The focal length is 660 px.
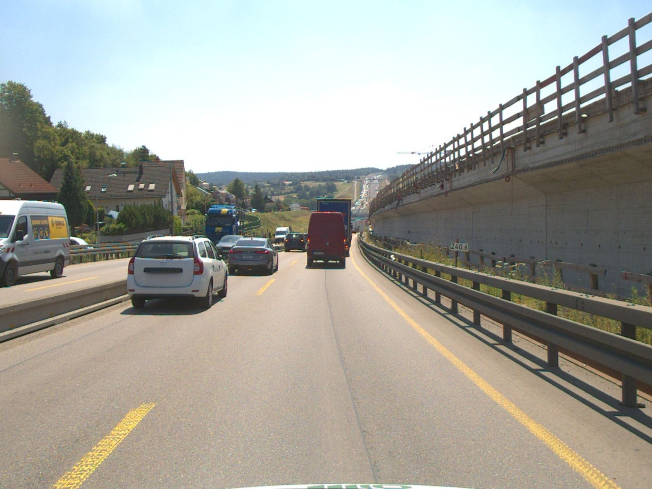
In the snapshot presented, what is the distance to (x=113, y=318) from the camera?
12.7m

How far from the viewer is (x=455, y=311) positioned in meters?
14.4

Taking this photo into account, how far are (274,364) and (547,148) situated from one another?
12.4 m

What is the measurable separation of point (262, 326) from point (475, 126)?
52.3 feet

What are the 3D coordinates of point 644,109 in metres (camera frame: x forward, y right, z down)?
(12.46, 6.02, -2.44)

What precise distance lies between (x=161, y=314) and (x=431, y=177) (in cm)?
2414

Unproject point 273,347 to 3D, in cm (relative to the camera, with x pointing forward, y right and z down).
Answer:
(932, -74, 139)

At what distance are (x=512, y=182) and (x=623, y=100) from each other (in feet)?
27.6

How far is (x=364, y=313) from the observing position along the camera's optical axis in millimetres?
13718

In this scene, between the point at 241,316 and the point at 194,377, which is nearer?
the point at 194,377

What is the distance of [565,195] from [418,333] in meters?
10.4

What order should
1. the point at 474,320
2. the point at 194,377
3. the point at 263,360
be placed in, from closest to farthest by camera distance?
the point at 194,377 → the point at 263,360 → the point at 474,320

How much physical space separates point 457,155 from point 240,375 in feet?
73.1

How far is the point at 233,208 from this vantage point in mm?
60256

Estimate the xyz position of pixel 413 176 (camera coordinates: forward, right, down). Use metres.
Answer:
(42.56, 5.65, -4.18)

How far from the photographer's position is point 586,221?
58.7ft

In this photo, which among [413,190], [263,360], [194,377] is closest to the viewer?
[194,377]

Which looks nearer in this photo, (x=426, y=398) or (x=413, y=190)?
(x=426, y=398)

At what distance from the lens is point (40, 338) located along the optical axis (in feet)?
32.9

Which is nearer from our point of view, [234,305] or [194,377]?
[194,377]

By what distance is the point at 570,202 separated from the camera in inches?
745

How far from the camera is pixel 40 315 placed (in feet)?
36.3

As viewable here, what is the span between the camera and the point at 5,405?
20.1ft
